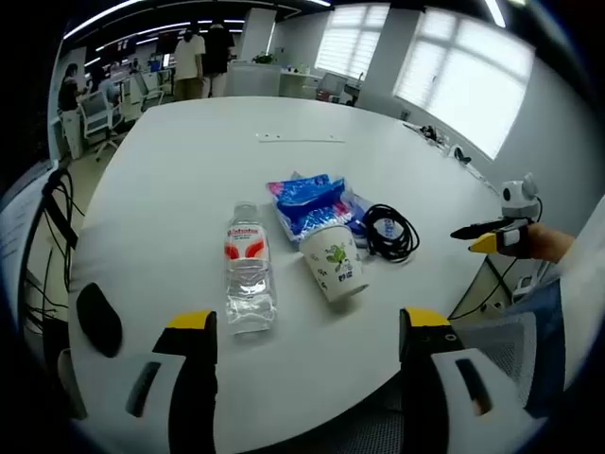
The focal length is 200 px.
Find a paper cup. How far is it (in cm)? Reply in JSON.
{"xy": [328, 248], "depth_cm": 22.9}
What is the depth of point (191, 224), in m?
0.27
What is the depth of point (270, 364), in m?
0.17
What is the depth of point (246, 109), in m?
0.69
